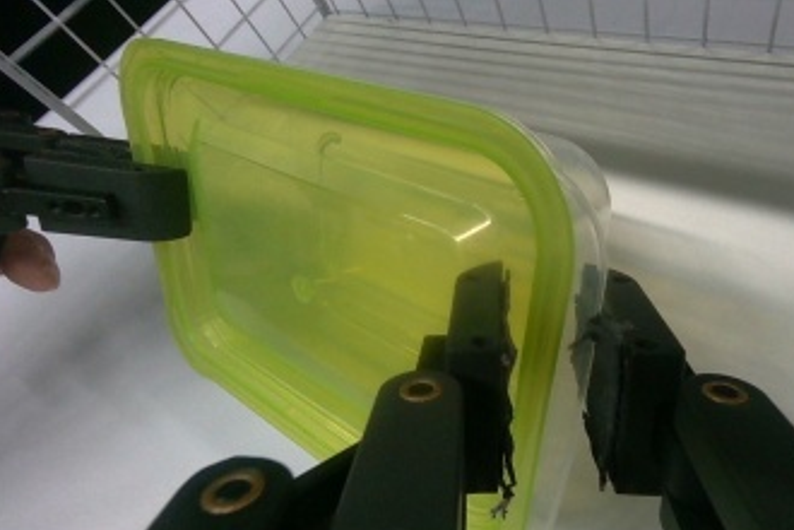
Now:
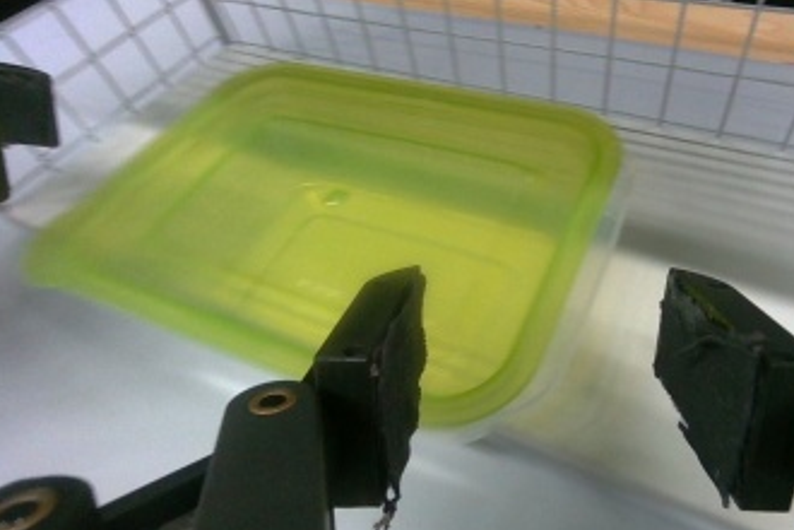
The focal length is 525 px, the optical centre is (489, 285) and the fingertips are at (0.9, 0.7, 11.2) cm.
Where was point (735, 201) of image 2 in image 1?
out of view
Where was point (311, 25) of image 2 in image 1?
out of view
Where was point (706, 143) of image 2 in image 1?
out of view
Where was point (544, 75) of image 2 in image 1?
[638, 10]
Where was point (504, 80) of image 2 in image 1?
[593, 20]
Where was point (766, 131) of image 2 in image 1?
out of view
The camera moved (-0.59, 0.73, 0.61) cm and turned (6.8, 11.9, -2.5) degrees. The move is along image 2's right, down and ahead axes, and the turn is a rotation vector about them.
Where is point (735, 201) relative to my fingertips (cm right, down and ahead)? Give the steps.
Match in image 1: out of view, so can't triangulate
Depth by eye ≈ 20.1 cm
Right of the camera = (x - centre x) · depth / focal length = (735 - 489) · 20.1 / 525 = 9.4 cm
Down from the camera = (y - centre y) · depth / focal length = (201 - 285) · 20.1 / 525 = -3.2 cm
Offset = (right, down, depth) - fingertips = (9.4, -3.2, 20.1) - (0.9, 0.7, 11.2) = (8.5, -3.9, 8.9) cm
If I closed now, would that point be between the fingertips? no
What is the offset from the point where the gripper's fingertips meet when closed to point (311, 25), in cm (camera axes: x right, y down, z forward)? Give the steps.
Match in image 1: out of view, so can't triangulate
Depth by eye ≈ 29.2 cm
Right of the camera ≈ -10.0 cm
Down from the camera ≈ -14.6 cm
Offset = (right, down, depth) - fingertips = (-10.0, -14.6, 29.2) - (0.9, 0.7, 11.2) = (-10.9, -15.3, 18.0) cm
If I closed now, would that point be between the fingertips? no
